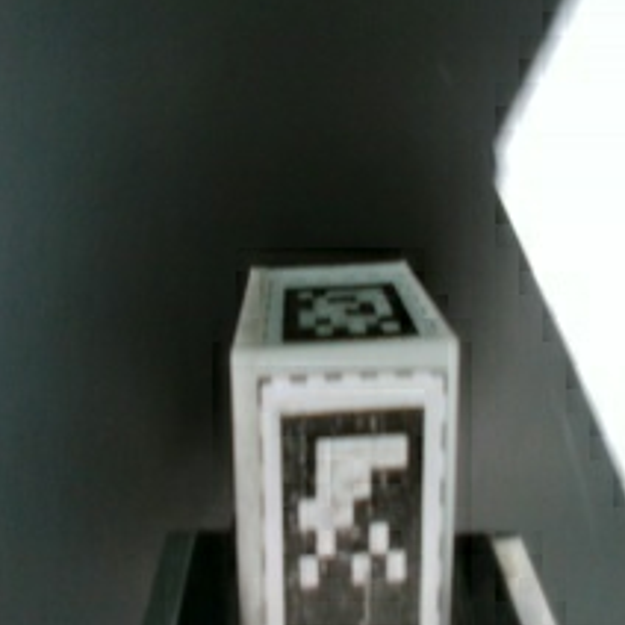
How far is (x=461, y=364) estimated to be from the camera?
0.334 feet

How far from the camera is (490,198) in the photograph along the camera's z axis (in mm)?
98

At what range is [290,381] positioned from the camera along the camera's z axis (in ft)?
0.19

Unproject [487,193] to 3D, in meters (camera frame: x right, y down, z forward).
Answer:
(0.037, -0.014, 0.098)

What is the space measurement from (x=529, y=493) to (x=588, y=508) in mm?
16

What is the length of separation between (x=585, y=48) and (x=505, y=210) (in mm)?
25

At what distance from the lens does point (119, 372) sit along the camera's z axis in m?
0.09

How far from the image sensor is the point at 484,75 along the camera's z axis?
0.09 m

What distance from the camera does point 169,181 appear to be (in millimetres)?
87

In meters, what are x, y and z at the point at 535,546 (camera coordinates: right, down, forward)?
(0.053, 0.031, 0.111)

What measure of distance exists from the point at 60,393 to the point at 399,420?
2.60 inches

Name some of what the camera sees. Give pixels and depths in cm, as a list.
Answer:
- block (340, 431): 5.9 cm

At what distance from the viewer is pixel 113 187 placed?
8.5cm

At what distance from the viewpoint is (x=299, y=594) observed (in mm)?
61

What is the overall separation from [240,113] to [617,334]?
8.9cm

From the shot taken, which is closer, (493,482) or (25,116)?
(25,116)
